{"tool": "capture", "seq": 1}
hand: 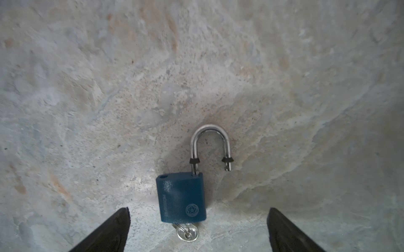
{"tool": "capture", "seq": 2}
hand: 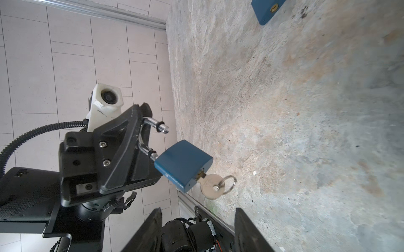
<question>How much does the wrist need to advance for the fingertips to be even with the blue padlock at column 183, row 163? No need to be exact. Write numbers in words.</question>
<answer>twenty-nine millimetres</answer>
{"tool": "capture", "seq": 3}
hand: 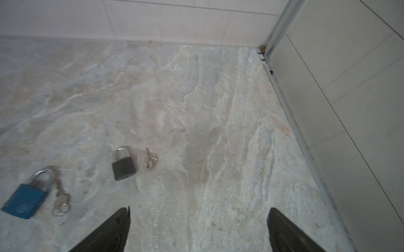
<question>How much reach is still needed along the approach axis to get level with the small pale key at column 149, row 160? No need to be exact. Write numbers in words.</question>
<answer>one hundred forty-nine millimetres</answer>
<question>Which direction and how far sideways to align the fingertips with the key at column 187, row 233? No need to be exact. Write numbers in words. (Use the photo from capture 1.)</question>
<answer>five millimetres to the left</answer>
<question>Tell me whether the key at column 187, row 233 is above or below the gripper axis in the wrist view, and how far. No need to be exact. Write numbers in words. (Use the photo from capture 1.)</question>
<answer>forty-two millimetres down</answer>
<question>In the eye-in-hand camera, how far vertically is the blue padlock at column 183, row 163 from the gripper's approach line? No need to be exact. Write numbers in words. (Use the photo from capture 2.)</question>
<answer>nineteen millimetres up</answer>
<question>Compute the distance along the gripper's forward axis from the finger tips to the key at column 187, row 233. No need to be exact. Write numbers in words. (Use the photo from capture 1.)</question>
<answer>fifteen millimetres</answer>
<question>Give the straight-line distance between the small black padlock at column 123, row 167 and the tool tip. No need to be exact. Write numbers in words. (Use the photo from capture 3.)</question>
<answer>one hundred eighty-one millimetres</answer>
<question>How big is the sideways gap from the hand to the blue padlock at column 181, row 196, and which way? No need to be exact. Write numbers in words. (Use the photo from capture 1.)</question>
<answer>nine millimetres to the left</answer>
